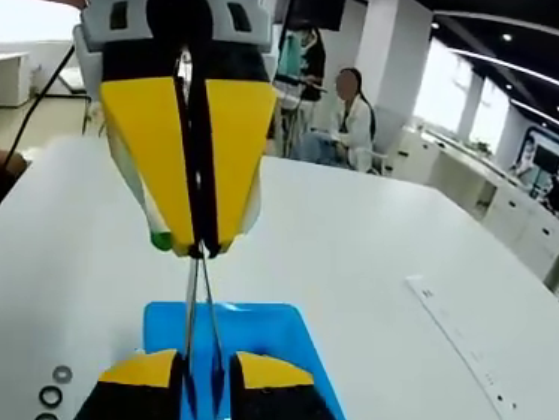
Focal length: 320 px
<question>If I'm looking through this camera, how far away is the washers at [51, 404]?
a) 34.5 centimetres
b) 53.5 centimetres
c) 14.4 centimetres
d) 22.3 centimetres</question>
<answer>c) 14.4 centimetres</answer>
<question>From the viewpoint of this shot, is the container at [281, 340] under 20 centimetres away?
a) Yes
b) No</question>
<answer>b) No</answer>
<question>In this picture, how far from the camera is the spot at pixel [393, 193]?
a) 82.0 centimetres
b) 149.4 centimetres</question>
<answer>a) 82.0 centimetres</answer>
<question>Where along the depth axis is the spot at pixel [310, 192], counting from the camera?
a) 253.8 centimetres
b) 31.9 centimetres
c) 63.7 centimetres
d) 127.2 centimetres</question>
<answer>c) 63.7 centimetres</answer>
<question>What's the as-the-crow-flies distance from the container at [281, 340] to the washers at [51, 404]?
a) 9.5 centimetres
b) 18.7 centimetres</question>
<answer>b) 18.7 centimetres</answer>
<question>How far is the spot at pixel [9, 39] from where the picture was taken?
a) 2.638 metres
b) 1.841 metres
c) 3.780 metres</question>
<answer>a) 2.638 metres</answer>
